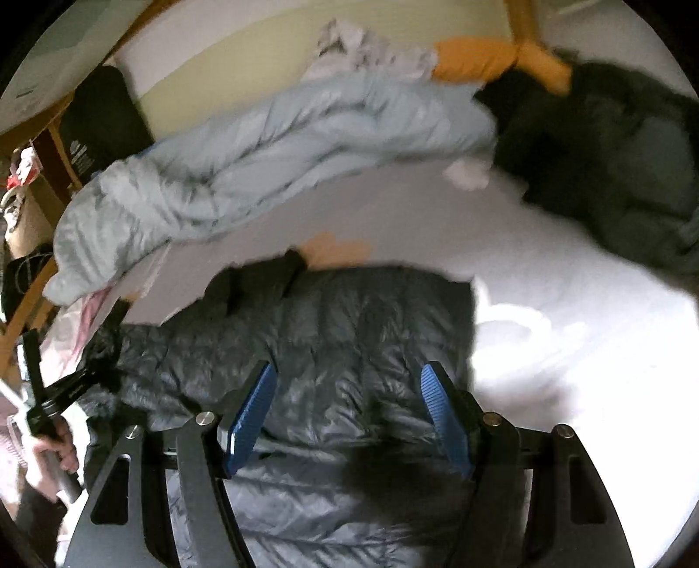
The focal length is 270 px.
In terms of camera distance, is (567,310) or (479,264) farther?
(479,264)

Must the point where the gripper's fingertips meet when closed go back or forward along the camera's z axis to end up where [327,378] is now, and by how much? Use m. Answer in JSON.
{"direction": "forward", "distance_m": 0.115}

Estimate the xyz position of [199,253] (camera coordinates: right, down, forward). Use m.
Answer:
(-0.350, -0.098, 0.558)

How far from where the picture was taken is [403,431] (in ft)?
0.636

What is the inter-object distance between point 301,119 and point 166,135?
2.312 feet

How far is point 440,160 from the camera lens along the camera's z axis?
52.2 cm

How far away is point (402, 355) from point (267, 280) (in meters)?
0.217

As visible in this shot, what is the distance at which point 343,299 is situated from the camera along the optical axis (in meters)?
0.303

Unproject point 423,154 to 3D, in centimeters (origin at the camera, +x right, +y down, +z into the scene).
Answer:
(16.5, -31.1, 52.0)

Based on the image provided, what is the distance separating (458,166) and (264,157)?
1.413 feet

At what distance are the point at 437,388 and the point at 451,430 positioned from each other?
0.068 feet

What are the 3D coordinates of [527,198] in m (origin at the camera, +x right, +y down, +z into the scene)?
(0.299, -0.161, 0.355)

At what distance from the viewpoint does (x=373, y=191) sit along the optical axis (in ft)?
1.636

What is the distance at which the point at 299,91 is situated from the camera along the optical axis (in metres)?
0.456

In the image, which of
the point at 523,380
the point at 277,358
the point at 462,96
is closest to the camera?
the point at 523,380

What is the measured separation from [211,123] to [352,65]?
0.427 metres

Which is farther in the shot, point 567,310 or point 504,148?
point 504,148

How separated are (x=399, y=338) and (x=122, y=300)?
2.272ft

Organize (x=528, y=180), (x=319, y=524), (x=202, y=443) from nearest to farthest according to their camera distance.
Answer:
1. (x=202, y=443)
2. (x=319, y=524)
3. (x=528, y=180)

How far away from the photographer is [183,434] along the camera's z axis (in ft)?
0.203

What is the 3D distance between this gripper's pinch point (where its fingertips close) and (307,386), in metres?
0.133

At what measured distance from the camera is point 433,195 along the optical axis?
1.431 feet

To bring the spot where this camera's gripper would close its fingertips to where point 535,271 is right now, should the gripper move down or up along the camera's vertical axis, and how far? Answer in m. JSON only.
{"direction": "up", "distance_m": 0.064}

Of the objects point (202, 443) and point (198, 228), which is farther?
point (198, 228)

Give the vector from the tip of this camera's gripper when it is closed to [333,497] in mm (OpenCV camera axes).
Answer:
(-13, 126, 41)

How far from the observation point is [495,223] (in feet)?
1.129

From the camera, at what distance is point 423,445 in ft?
0.596
